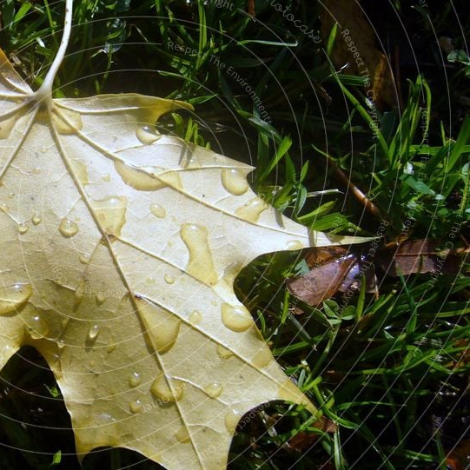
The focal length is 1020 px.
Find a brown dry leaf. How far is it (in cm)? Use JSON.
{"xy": [356, 43], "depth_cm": 26.9}
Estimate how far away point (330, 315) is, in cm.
26.2
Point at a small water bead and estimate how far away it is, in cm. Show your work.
Position in the image: (199, 253)
Edges: (189, 223), (208, 284)
Size in pixels = sqrt((208 - 189)^2 + (284 - 223)^2) = 64 px
True size ≈ 1.4 cm
Distance from the camera = focal length * true size / size in pixels = 1020 * 1.4 / 64 = 22.3 cm
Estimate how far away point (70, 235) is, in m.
0.227
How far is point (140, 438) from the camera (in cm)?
22.6
